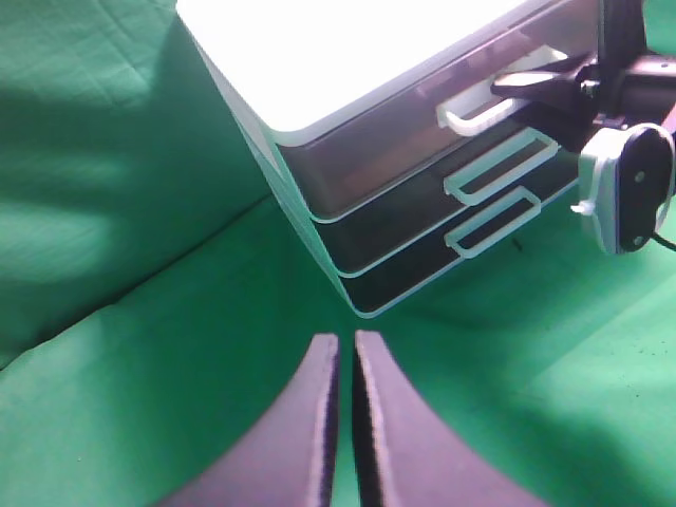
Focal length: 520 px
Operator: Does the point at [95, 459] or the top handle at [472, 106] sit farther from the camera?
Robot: the point at [95, 459]
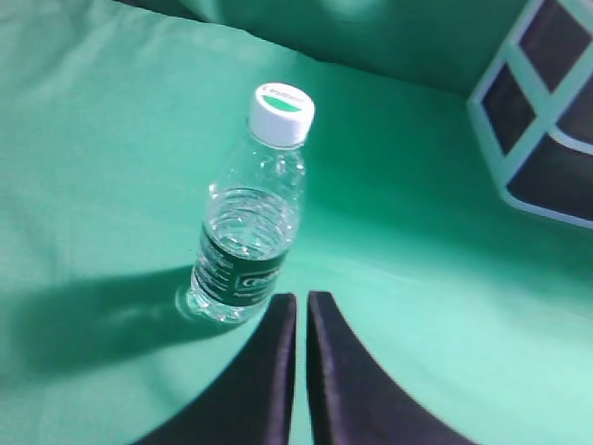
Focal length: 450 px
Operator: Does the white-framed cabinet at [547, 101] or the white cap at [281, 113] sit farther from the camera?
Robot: the white-framed cabinet
